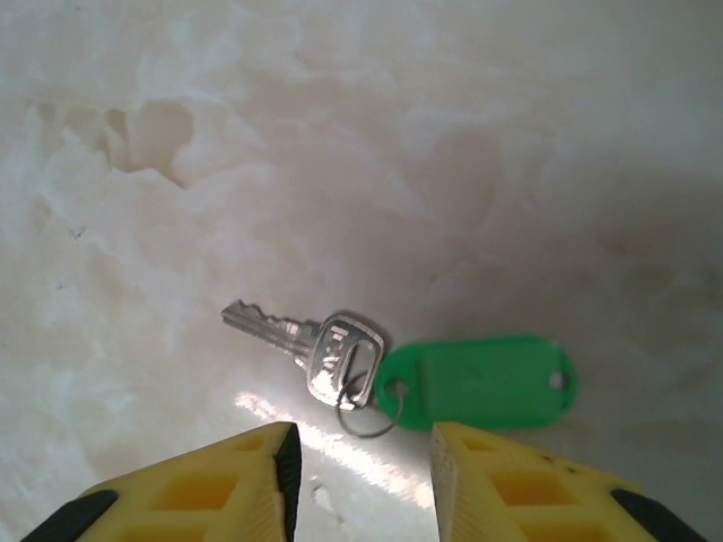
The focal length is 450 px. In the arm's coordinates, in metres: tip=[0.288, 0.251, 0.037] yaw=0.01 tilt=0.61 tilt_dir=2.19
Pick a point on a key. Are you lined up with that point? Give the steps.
Key: pixel (322, 347)
Where the gripper would land, going straight down: (397, 415)
Error right in the image ≈ -0.023 m
Error up in the image ≈ 0.017 m
Image right, in the arm's axes = (cos(yaw), sin(yaw)) = (cos(0.01), sin(0.01)) = (1.000, 0.010)
Image up, in the arm's axes = (-sin(yaw), cos(yaw)) = (-0.010, 1.000)
Move = error right × image right + error up × image up = -0.023 × (1.000, 0.010) + 0.017 × (-0.010, 1.000) = (-0.023, 0.017) m
Target = tip + move = (0.288, 0.251) + (-0.023, 0.017) = (0.265, 0.268) m
Distance to move = √((-0.023)² + 0.017²) = 0.029 m
Lined up (within 0.02 m)? 0.029 ≥ 0.02, so no
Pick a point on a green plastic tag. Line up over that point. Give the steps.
Green plastic tag: pixel (501, 383)
Where the gripper would land, going straight down: (397, 415)
Error right in the image ≈ 0.026 m
Error up in the image ≈ 0.010 m
Image right, in the arm's axes = (cos(yaw), sin(yaw)) = (cos(0.01), sin(0.01)) = (1.000, 0.010)
Image up, in the arm's axes = (-sin(yaw), cos(yaw)) = (-0.010, 1.000)
Move = error right × image right + error up × image up = 0.026 × (1.000, 0.010) + 0.010 × (-0.010, 1.000) = (0.026, 0.010) m
Target = tip + move = (0.288, 0.251) + (0.026, 0.010) = (0.314, 0.261) m
Distance to move = √(0.026² + 0.010²) = 0.028 m
Already lined up (within 0.02 m)? 0.028 ≥ 0.02, so no
